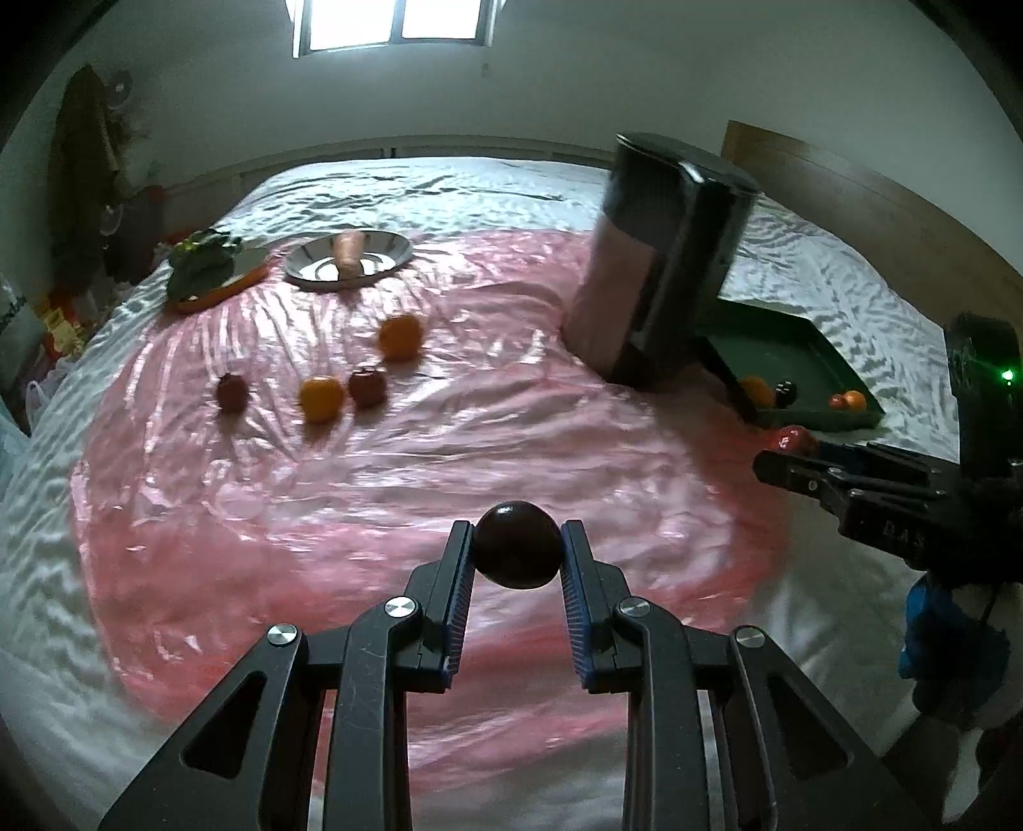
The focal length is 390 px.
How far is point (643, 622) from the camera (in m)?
0.068
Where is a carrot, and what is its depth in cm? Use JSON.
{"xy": [349, 256], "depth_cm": 41.6}
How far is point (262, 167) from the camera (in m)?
1.323
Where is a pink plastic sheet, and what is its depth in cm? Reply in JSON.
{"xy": [416, 461], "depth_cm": 25.2}
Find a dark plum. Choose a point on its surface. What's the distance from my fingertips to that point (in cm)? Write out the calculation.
Where the fingertips would meet: at (512, 534), depth ≈ 13.1 cm
Dark plum: at (516, 544), depth ≈ 10.4 cm
Forward = object depth − fingertip depth = 10.4 − 13.1 = -2.7 cm
Right of the fingertips ≈ 0.1 cm
Down from the fingertips ≈ -0.4 cm
Straight-line distance = √(forward² + right² + down²) = √((-2.7)² + 0.1² + (-0.4)²) = 2.7 cm
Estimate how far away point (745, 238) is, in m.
0.895
